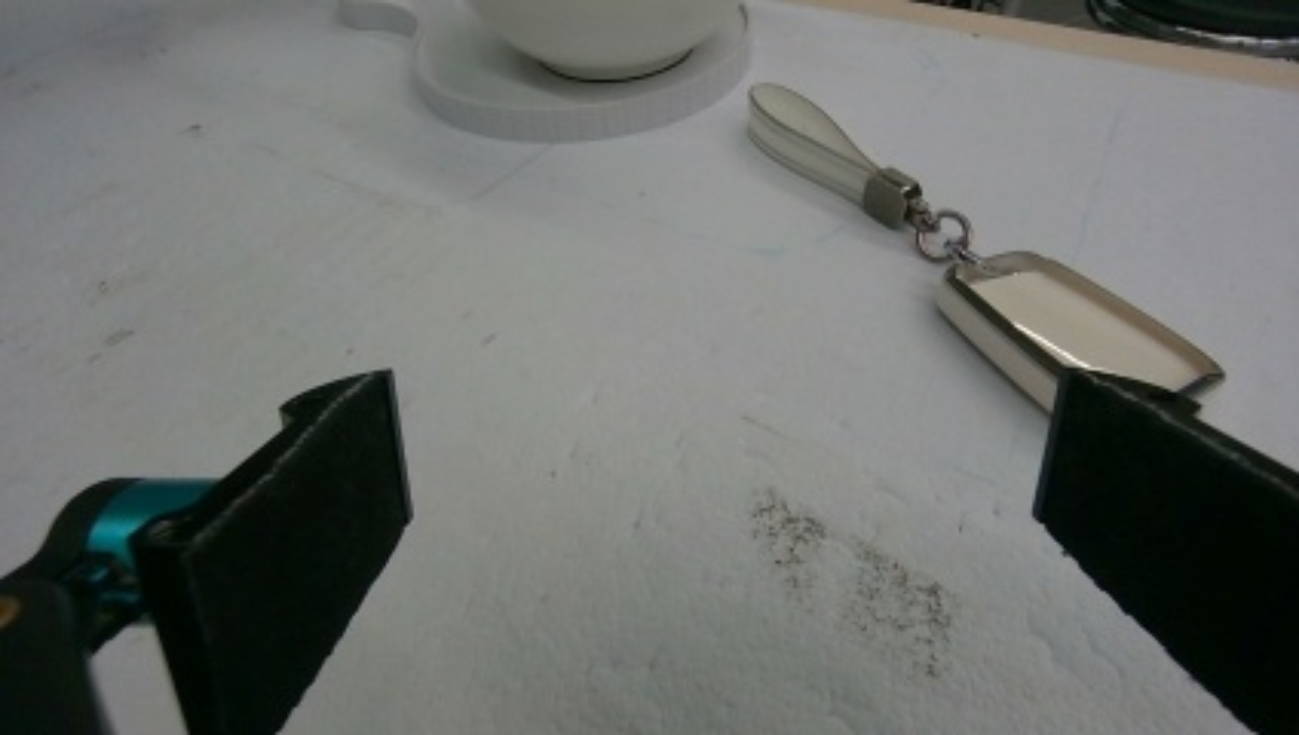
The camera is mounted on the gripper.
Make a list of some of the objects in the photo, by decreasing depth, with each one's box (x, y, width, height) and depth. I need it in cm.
1. white round coaster: [340, 0, 411, 144]; 30.2 cm
2. silver key fob keychain: [748, 83, 477, 327]; 18.2 cm

